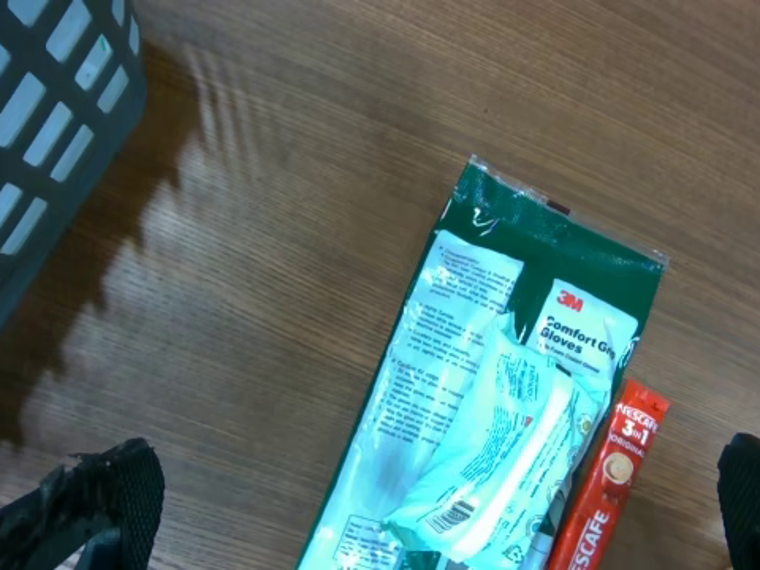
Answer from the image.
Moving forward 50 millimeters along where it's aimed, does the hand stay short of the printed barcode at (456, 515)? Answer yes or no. Yes
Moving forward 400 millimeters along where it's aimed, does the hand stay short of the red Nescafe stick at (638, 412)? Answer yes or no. No
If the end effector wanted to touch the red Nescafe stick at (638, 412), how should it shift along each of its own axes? 110 millimeters to the right, then 128 millimeters down, then 168 millimeters forward
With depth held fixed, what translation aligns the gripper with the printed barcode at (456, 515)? 3 millimeters to the right, then 130 millimeters down
